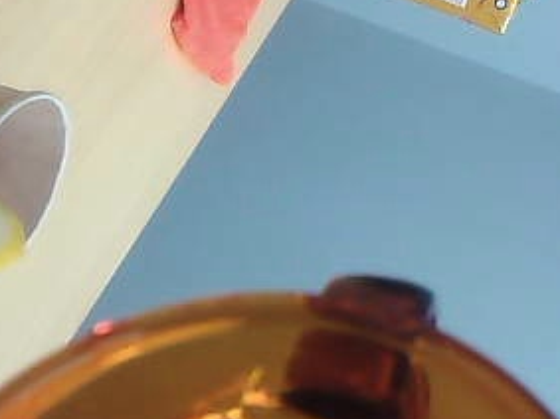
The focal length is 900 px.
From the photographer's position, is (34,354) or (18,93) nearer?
(18,93)

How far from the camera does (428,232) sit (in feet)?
6.94

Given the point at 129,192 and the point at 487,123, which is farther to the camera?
the point at 487,123

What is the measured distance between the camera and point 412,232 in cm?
211.0

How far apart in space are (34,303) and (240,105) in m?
1.69

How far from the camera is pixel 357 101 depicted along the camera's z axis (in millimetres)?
2361

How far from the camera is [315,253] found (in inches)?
80.56

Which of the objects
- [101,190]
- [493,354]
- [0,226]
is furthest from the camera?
[493,354]

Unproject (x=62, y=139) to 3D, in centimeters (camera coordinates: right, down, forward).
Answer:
(-8.6, -2.8, 37.1)

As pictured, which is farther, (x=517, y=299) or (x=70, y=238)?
(x=517, y=299)

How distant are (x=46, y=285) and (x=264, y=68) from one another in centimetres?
180.2

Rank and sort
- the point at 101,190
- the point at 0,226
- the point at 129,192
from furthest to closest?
1. the point at 129,192
2. the point at 101,190
3. the point at 0,226

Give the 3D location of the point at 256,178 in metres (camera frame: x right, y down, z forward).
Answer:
(-0.056, -0.073, 2.162)

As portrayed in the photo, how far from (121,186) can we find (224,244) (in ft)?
4.34

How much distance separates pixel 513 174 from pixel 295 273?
0.66 metres

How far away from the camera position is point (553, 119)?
2.40m

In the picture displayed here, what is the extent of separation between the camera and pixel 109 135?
661 mm

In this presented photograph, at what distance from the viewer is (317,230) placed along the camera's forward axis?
2.09m

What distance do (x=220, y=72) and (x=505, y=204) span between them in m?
1.54

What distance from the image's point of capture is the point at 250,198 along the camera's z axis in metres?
2.12

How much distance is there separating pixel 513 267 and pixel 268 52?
88.5 cm

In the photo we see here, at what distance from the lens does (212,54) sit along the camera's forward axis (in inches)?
29.70

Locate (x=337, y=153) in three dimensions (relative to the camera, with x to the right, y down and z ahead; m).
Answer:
(0.143, -0.141, 2.240)
